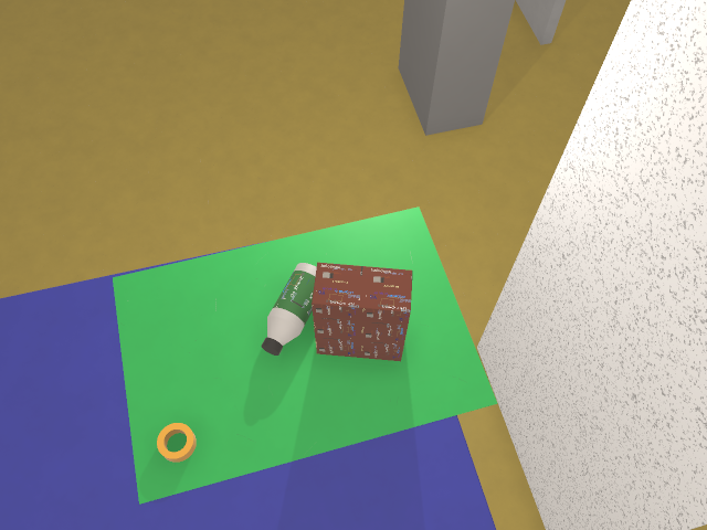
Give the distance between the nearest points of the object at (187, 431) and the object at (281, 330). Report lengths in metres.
0.15 m

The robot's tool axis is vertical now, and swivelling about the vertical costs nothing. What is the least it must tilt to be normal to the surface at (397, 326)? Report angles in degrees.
90 degrees

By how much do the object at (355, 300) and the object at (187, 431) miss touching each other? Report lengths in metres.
0.21 m

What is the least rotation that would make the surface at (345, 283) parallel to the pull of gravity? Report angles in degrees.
90 degrees

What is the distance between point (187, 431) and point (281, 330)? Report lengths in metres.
0.19 m

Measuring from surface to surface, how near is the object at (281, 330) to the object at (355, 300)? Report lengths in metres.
0.01 m

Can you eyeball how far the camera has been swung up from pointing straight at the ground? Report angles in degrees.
30 degrees

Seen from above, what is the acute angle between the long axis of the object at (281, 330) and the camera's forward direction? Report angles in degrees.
23 degrees

